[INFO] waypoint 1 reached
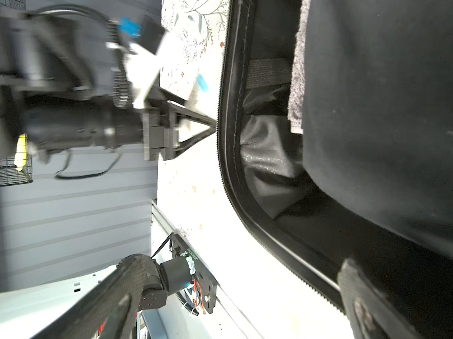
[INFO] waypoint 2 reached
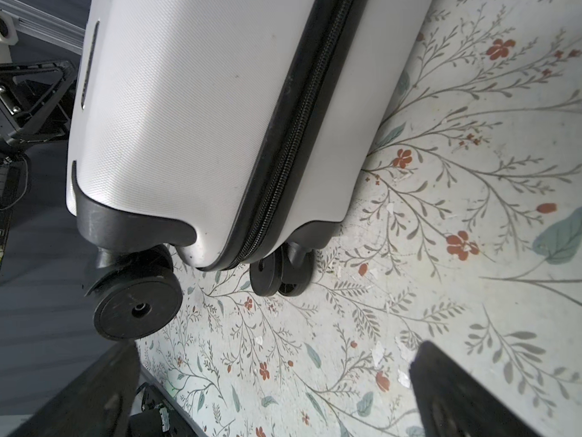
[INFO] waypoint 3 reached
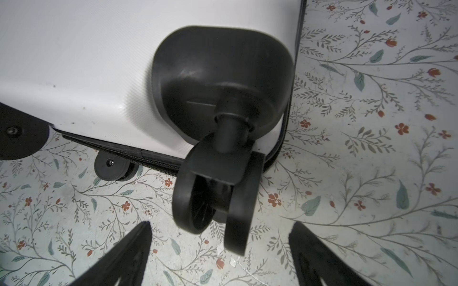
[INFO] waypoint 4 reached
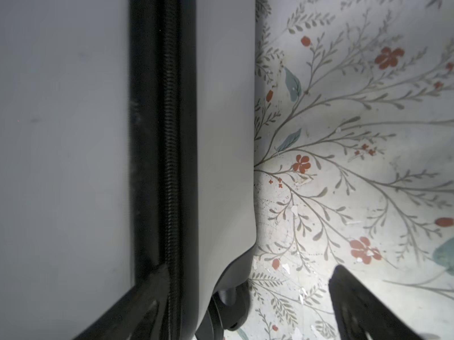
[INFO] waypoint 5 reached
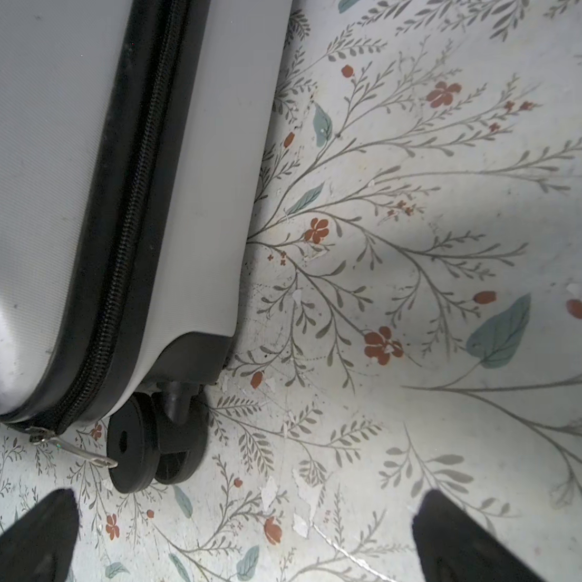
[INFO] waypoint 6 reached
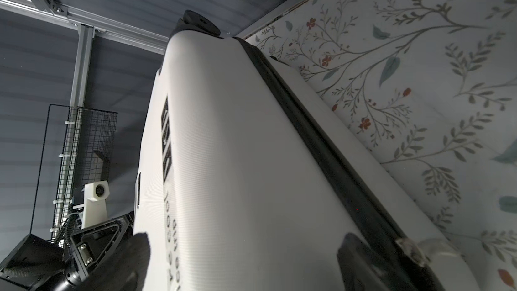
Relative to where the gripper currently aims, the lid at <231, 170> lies 7 mm to the left and 7 mm up.
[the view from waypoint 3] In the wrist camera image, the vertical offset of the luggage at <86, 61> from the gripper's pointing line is 83 mm up.
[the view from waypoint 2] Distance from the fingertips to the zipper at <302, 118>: 124 mm.
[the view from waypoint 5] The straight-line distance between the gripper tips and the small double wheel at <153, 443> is 129 mm.
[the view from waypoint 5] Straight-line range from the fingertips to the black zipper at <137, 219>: 111 mm.
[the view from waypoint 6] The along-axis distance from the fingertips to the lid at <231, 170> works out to 41 mm.
